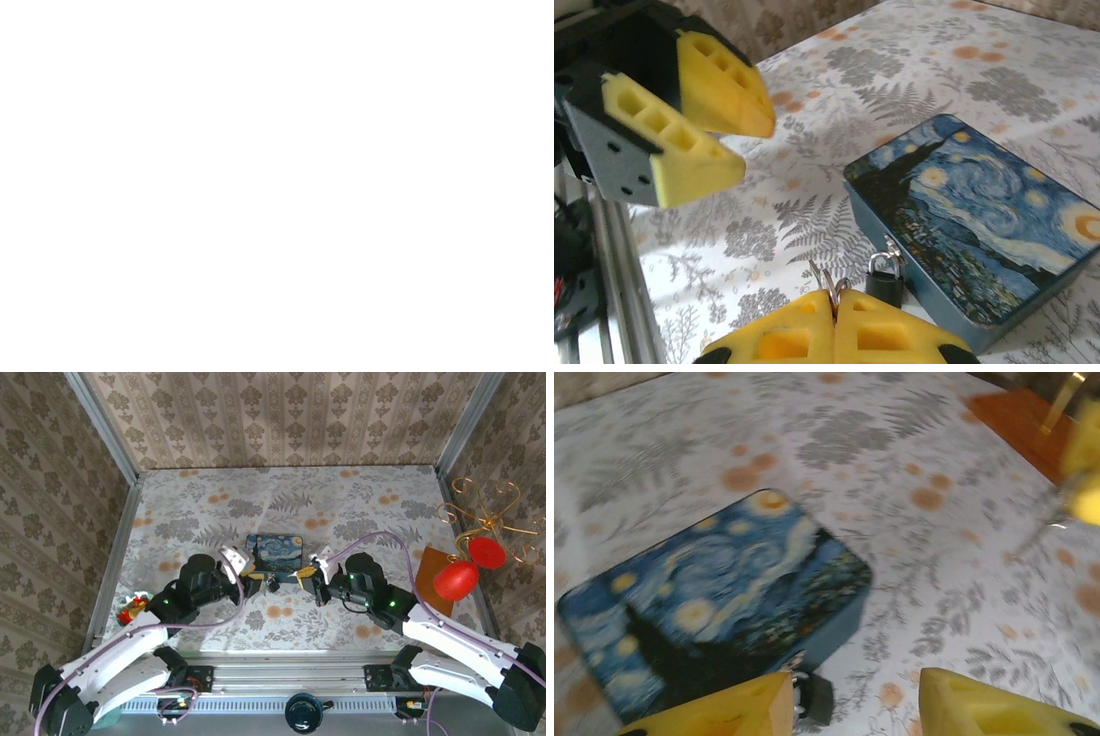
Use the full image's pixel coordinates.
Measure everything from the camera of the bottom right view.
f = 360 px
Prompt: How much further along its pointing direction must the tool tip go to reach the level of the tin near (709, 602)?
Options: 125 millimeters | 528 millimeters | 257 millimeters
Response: 125 millimeters

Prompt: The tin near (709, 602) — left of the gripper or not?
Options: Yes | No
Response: Yes

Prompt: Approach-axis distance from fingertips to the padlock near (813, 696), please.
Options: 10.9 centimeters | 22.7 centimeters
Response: 10.9 centimeters

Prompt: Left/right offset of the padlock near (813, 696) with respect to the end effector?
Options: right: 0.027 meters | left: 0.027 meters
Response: left: 0.027 meters

